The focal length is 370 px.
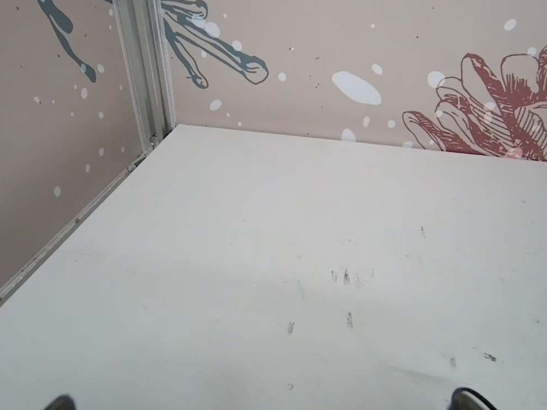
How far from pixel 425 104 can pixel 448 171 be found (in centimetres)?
9.8

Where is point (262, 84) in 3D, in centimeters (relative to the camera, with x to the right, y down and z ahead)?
(-1.6, -14.8, 48.7)

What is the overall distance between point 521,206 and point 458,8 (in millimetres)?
209

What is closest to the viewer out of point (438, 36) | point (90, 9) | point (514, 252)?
point (514, 252)

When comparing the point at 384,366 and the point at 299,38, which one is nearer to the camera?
the point at 384,366

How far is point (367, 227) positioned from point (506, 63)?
10.24 inches

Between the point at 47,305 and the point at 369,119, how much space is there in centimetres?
39.8

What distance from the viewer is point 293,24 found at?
444 millimetres

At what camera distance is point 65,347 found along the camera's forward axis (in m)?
0.232

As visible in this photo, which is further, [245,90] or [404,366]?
[245,90]

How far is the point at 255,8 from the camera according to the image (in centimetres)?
44.2

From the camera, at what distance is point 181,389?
0.213m

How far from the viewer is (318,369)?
0.225 metres

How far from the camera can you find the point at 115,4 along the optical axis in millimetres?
431

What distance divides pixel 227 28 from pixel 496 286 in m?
0.387

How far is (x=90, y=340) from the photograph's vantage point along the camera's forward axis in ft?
0.777

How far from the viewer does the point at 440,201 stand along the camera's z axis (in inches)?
14.22

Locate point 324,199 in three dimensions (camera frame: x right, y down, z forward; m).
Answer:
(0.048, -0.006, 0.362)

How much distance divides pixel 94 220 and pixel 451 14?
1.374 ft

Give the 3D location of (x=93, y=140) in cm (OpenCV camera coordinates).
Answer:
(-21.3, -7.2, 42.9)

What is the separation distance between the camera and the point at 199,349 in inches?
9.21

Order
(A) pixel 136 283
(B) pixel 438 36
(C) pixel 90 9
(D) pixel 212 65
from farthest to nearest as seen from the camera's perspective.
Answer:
(D) pixel 212 65, (B) pixel 438 36, (C) pixel 90 9, (A) pixel 136 283

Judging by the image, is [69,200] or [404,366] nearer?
[404,366]
